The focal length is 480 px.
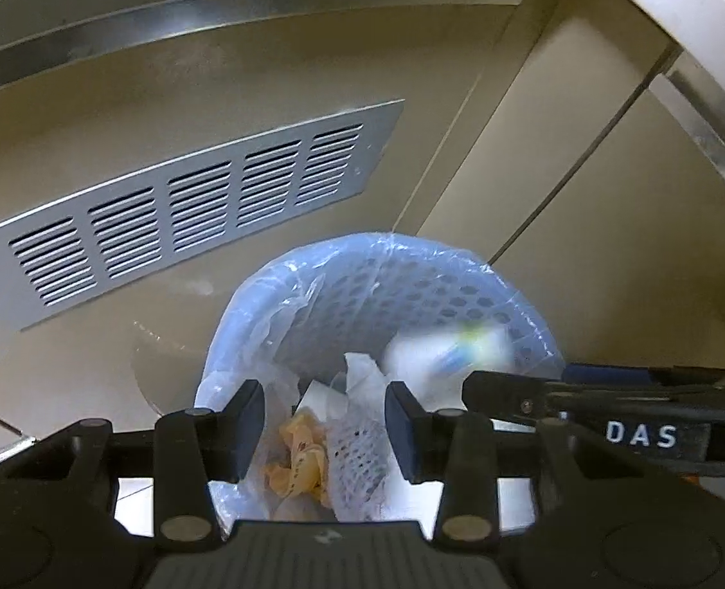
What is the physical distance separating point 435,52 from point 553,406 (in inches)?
6.87

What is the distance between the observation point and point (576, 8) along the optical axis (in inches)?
9.01

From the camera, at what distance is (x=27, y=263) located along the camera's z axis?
17.2cm

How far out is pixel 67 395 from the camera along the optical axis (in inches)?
11.88

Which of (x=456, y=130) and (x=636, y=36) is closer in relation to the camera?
(x=636, y=36)

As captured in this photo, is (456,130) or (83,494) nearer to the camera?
(83,494)

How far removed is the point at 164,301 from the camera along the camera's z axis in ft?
0.915

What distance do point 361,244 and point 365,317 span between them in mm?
77

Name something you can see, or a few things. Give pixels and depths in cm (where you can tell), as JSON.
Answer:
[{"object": "grey vent grille", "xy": [172, 208], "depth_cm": 20.7}, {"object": "orange wrapper", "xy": [297, 458]}, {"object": "blue perforated trash basket", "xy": [391, 253], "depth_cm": 32.7}, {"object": "white foam net", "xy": [358, 446]}]

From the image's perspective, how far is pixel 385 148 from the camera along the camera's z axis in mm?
276

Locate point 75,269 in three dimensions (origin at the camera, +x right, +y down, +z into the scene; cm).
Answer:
(-13.5, -1.1, 19.8)

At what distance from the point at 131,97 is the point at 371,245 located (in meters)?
0.200

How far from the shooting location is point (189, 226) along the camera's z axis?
0.228 meters

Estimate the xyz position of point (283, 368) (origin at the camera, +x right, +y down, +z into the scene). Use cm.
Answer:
(-5.5, 5.3, 33.4)

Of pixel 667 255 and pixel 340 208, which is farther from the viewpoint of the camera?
pixel 340 208

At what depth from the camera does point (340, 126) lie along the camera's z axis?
0.230m

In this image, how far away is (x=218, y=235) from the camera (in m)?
0.250

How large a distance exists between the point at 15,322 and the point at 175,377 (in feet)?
0.654
